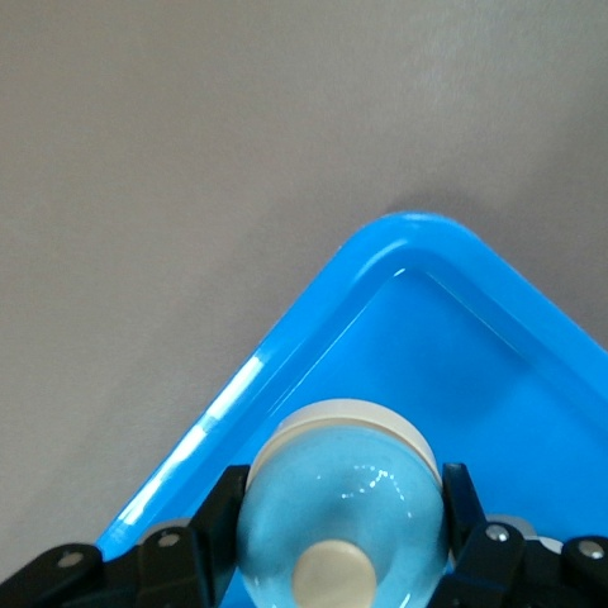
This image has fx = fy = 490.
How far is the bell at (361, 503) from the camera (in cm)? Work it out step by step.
True size ≈ 5.2 cm
Edge pixels: (243, 503), (442, 503)
Size in pixels = 442 - 243 = 199 px
Depth = focal length × true size / size in pixels = 490 × 5.2 / 199 = 12.8 cm
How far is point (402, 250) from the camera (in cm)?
19.7
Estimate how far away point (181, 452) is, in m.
0.206
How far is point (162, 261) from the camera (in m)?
0.233
